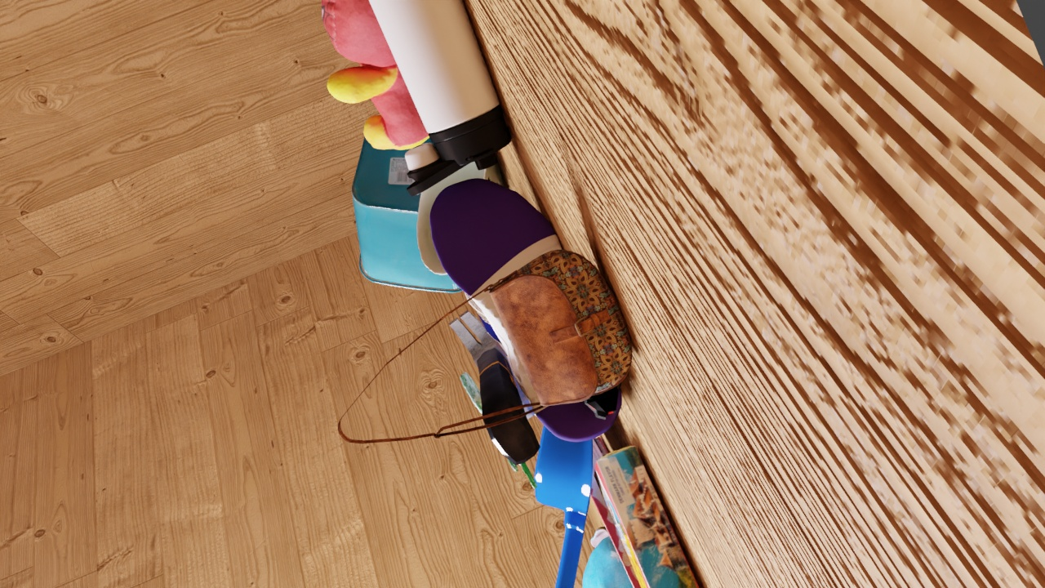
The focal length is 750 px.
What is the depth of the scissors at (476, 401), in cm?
67.4
